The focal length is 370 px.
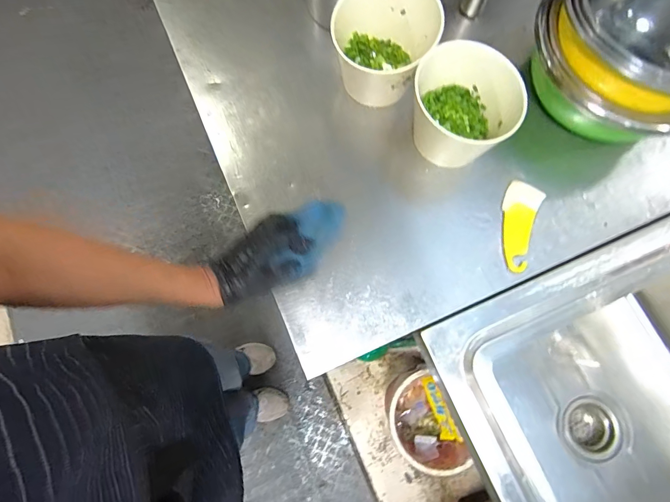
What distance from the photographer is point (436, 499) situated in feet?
3.860

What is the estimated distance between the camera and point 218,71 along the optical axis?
1.984 feet

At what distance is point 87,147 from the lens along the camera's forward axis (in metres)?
1.495

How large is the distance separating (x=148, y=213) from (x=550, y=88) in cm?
130.5

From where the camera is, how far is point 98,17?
1595 mm

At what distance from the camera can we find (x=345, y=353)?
49.1 cm

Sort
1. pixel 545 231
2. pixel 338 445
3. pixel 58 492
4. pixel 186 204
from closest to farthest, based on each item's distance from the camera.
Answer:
pixel 58 492 → pixel 545 231 → pixel 338 445 → pixel 186 204

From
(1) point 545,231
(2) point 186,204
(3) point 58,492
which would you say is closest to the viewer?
(3) point 58,492

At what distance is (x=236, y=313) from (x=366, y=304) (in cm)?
85.7

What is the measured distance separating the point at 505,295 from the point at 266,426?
0.988 m

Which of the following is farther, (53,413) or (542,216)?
(542,216)

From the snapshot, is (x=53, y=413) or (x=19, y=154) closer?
(x=53, y=413)

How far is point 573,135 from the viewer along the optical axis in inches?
22.38

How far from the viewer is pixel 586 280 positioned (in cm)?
52.5

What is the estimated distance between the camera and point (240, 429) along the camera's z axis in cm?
91.1

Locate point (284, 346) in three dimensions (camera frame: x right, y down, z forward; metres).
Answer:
(-0.170, 0.320, 1.256)

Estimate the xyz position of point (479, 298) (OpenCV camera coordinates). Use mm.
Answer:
(196, 65, 510)

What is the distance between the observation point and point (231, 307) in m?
1.275

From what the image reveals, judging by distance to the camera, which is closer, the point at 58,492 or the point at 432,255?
the point at 58,492

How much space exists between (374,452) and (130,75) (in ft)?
5.800

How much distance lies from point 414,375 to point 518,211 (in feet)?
2.026

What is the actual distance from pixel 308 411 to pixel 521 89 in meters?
1.100

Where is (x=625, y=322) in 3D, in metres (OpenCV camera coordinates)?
(0.618, 0.154, 0.798)
